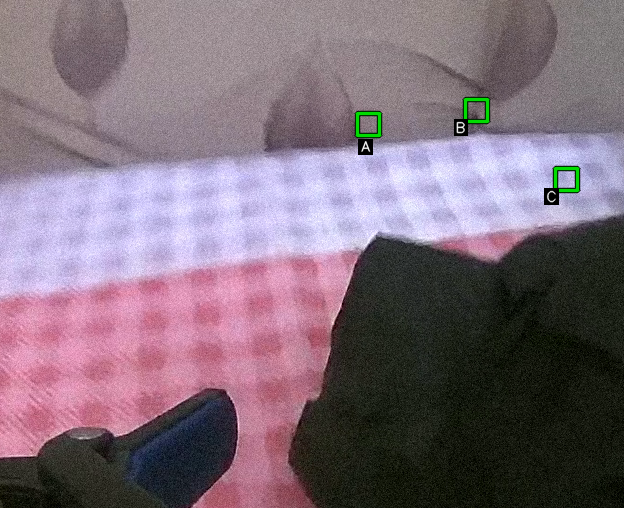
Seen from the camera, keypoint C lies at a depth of 38 centimetres.
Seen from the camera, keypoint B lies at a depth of 42 centimetres.
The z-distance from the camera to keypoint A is 43 centimetres.
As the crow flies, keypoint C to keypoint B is 7 centimetres.
